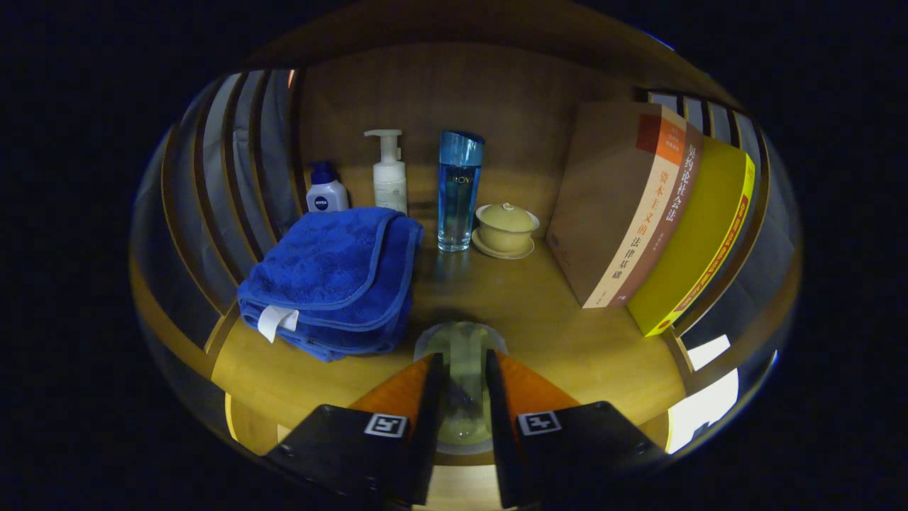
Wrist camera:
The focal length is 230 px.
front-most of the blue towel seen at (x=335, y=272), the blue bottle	the blue towel
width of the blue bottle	0.050 m
